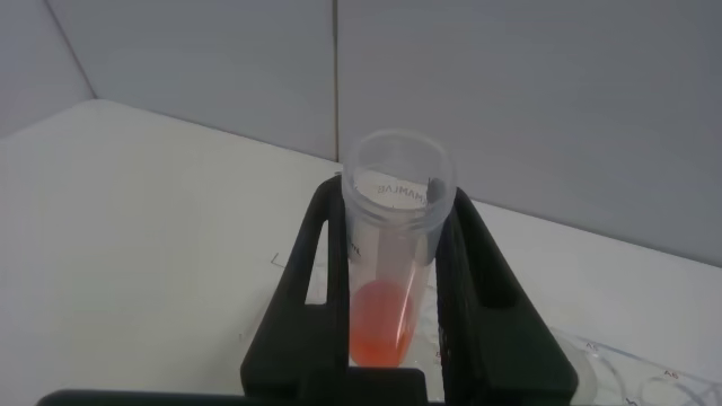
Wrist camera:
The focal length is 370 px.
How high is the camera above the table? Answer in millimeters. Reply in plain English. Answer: It's 253 mm up.
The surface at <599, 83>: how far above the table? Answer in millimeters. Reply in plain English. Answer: Its height is 139 mm.
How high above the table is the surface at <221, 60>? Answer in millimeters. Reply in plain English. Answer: It's 95 mm up.
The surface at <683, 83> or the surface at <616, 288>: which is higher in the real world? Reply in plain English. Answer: The surface at <683, 83> is higher.
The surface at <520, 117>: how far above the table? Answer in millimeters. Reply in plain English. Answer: Its height is 99 mm.
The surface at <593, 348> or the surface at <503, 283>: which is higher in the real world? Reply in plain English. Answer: It's the surface at <503, 283>.
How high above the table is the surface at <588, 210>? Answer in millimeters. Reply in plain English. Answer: Its height is 21 mm.
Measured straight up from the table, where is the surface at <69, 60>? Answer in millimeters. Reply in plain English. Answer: Its height is 60 mm.
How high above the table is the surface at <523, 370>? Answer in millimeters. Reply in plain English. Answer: It's 187 mm up.
